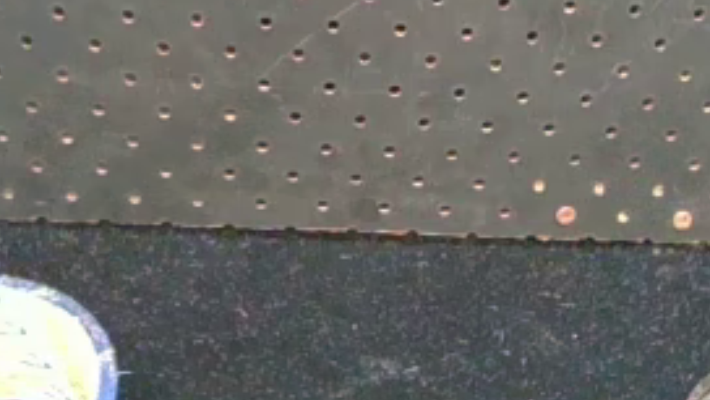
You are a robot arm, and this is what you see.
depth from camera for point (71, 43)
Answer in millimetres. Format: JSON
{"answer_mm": 310}
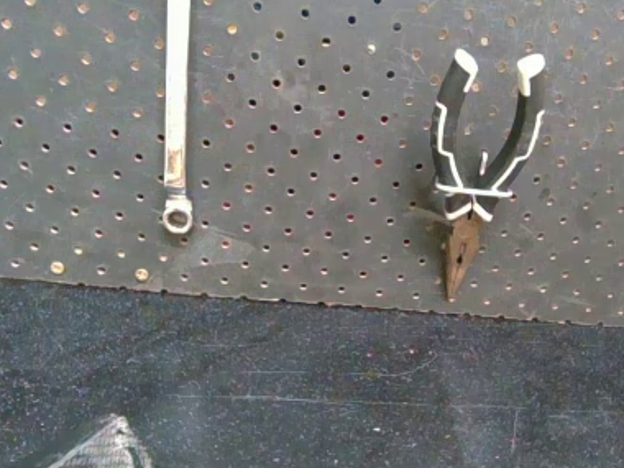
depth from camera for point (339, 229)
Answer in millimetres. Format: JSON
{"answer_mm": 356}
